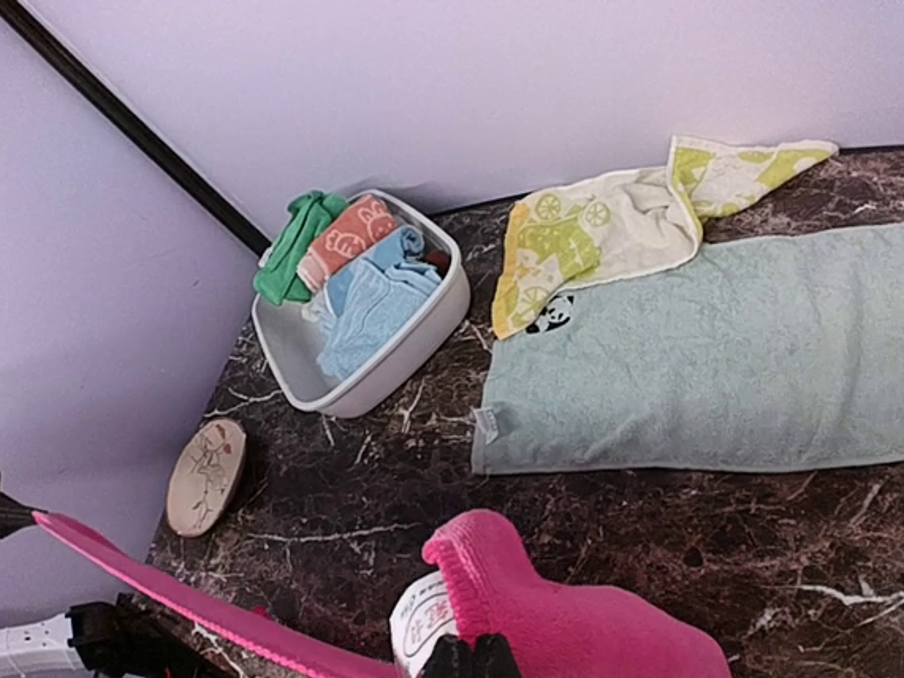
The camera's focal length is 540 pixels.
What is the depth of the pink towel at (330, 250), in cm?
72.2
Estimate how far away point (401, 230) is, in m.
0.644
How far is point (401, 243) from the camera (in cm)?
63.3
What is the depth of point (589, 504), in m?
0.460
